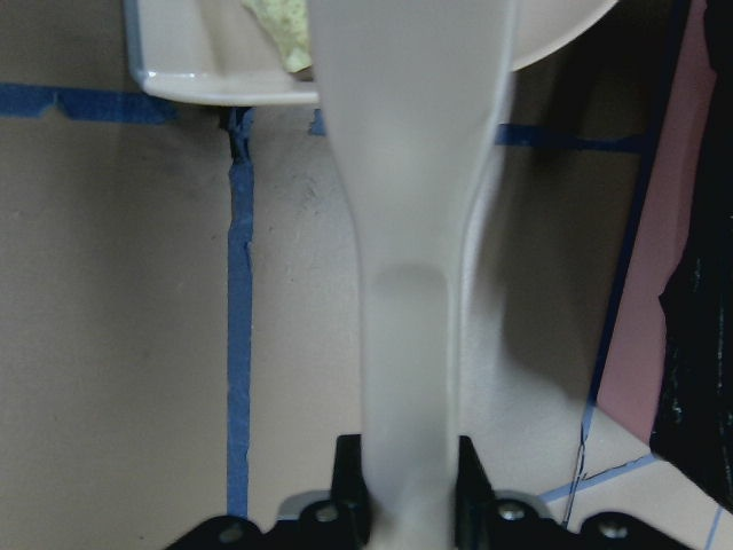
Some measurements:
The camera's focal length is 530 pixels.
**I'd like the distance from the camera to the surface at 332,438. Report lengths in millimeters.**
~265 millimeters

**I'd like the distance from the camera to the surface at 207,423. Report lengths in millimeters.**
~231 millimeters

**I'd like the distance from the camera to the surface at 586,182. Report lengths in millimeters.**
~293 millimeters

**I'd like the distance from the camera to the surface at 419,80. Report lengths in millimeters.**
~132 millimeters

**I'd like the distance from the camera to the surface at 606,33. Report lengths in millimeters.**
~268 millimeters

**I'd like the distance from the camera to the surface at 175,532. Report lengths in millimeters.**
~239 millimeters

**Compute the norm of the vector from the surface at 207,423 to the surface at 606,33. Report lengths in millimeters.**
~269 millimeters

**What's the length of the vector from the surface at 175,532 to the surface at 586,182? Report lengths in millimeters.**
~272 millimeters

